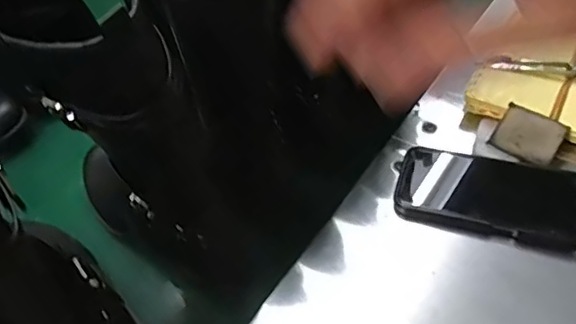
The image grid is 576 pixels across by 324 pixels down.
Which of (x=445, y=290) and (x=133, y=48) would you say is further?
(x=445, y=290)

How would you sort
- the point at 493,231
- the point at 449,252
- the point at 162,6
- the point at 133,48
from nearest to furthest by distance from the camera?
the point at 133,48, the point at 162,6, the point at 493,231, the point at 449,252

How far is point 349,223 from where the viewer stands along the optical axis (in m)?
0.805

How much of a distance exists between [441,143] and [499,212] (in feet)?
0.421

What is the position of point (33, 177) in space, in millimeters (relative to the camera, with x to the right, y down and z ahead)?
(-265, 17, 594)

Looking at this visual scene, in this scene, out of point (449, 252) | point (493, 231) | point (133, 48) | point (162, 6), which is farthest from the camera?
point (449, 252)

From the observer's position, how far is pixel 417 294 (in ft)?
2.506

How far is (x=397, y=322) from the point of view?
2.542ft

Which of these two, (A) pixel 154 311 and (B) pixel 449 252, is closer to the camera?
(A) pixel 154 311

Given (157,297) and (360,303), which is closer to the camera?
(157,297)

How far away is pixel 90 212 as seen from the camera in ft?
1.915

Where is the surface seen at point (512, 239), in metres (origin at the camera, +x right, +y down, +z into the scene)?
(0.201, 0.069, 0.505)

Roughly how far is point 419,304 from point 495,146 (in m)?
0.292

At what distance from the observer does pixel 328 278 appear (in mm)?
765

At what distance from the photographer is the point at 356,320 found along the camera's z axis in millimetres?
780

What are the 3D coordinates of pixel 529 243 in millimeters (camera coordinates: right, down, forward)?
(214, 72, 502)

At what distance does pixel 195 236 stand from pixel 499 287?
0.446 m

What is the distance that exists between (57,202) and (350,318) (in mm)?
413

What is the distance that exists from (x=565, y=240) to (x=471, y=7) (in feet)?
1.247

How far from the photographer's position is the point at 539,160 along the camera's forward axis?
0.549 metres

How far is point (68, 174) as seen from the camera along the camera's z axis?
0.595m

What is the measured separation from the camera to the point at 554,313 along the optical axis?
696 millimetres

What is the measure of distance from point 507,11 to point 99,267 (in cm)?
48.6
